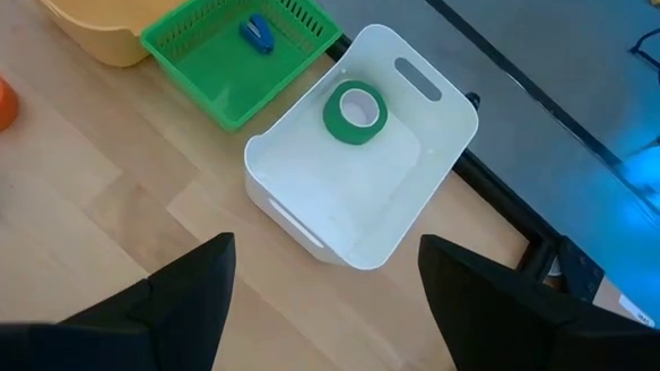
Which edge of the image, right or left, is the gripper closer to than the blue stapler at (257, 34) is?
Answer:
right
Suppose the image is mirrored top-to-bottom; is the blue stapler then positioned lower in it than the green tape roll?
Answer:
yes
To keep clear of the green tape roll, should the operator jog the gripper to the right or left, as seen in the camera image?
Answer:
left
